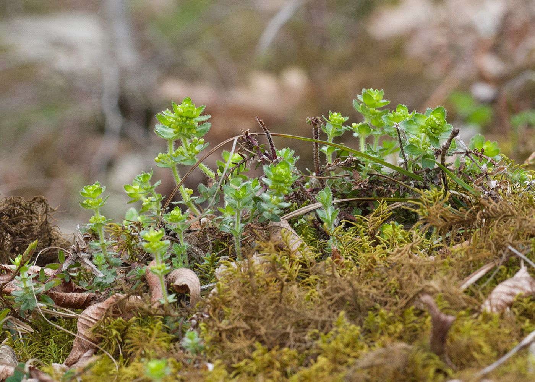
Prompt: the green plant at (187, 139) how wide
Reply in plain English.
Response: The real width of the green plant at (187, 139) is roughly 1.9 cm.

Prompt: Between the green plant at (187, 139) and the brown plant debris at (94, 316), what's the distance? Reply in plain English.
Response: Measured point to point, the green plant at (187, 139) and the brown plant debris at (94, 316) are 7.5 cm apart.

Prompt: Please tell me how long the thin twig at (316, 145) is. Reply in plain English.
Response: The physical length of the thin twig at (316, 145) comes to roughly 2.9 cm.

